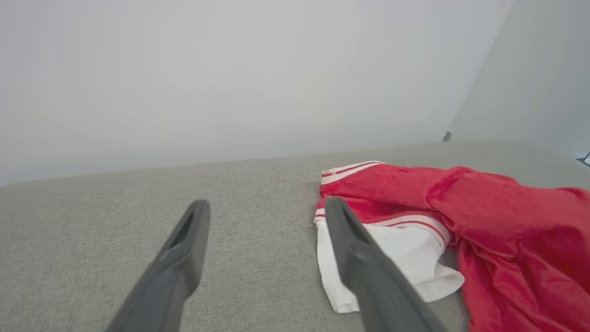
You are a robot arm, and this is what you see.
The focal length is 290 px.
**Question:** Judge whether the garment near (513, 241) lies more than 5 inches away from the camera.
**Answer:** Yep.

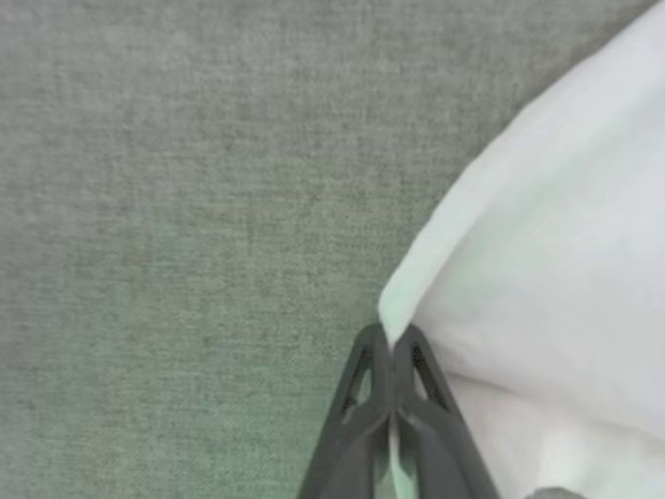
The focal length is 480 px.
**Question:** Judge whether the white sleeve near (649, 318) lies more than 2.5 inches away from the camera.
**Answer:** Yep.

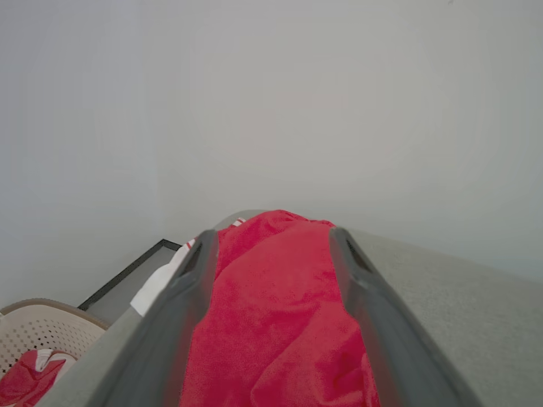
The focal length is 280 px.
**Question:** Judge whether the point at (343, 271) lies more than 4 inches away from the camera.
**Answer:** Nope.

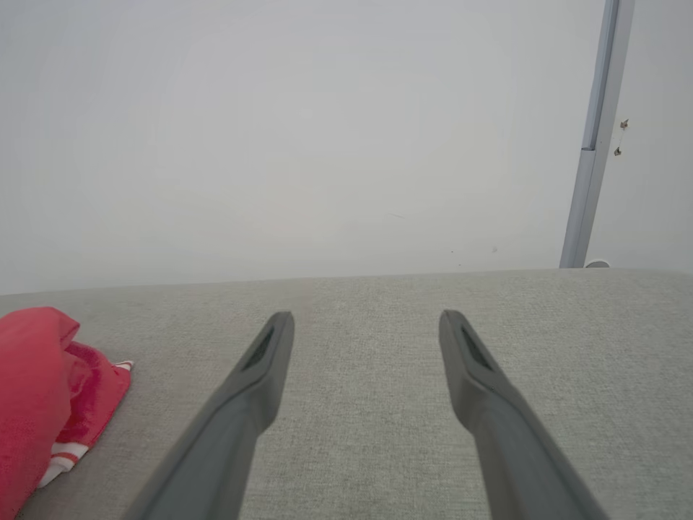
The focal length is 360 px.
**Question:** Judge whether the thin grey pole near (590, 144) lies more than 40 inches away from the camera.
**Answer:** Nope.

